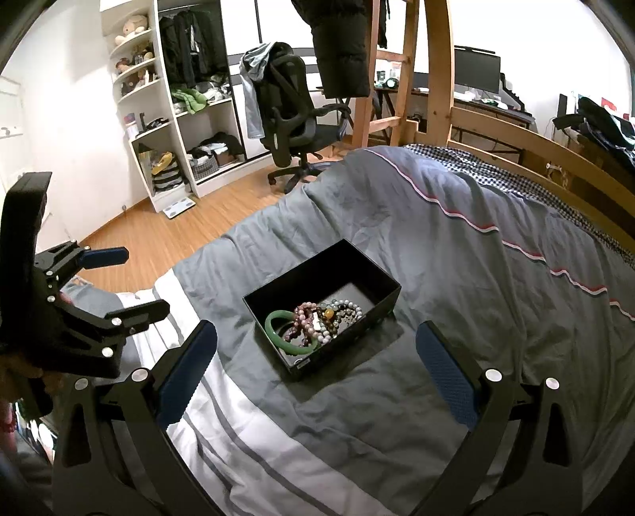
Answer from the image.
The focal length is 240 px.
Query: If I'm looking through this camera, how far away is the point at (388, 223)? Give it in millimetres. Reply in plain English.
Result: The image puts the point at (388, 223) at a depth of 418 mm.
Query: Checking: how far is the point at (119, 278) from my camera right now? Give it in millimetres. Reply in plain English.
Result: Judging by eye, the point at (119, 278) is 1250 mm from the camera.
Query: Find the distance between the point at (130, 217) and the camera. Give it in millimetres. Reply in plain English.
Result: Along the camera's viewing axis, the point at (130, 217) is 1849 mm out.
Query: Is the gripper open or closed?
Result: The gripper is open.
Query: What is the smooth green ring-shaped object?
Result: A bangle
Query: How far does the black open box at pixel (368, 274) lie from the point of view of this shot? Give it in millimetres. Reply in plain English.
Result: The camera's distance to the black open box at pixel (368, 274) comes out to 343 mm.
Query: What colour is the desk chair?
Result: The desk chair is black.
